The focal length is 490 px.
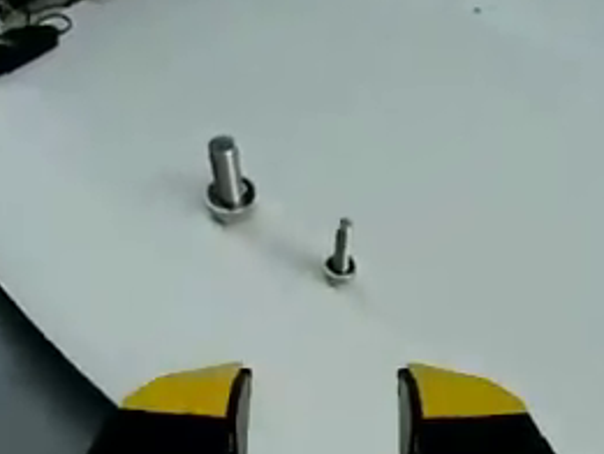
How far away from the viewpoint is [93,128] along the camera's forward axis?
43.3 centimetres

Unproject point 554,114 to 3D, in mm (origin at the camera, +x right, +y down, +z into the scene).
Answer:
(255, -106, 440)

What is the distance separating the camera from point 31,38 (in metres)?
0.51

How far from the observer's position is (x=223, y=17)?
0.56 metres

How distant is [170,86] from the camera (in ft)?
1.54

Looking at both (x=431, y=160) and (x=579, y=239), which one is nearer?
(x=579, y=239)

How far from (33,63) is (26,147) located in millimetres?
163

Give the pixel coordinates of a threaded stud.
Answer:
(227,179)

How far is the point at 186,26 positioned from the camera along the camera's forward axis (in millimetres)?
544

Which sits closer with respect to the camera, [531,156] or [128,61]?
[531,156]

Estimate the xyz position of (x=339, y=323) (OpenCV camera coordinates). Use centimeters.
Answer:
(2.4, 6.2, 31.4)

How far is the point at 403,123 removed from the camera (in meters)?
0.43

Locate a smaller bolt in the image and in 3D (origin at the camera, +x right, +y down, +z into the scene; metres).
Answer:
(341, 251), at (0.025, 0.015, 0.307)

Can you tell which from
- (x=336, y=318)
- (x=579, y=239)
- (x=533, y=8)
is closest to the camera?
(x=336, y=318)

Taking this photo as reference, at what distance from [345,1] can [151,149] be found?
33.4 cm

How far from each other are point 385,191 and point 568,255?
155 millimetres

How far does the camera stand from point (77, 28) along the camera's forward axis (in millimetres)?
555

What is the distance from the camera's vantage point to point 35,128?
434 millimetres

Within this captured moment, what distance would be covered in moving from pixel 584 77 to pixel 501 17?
14.8cm
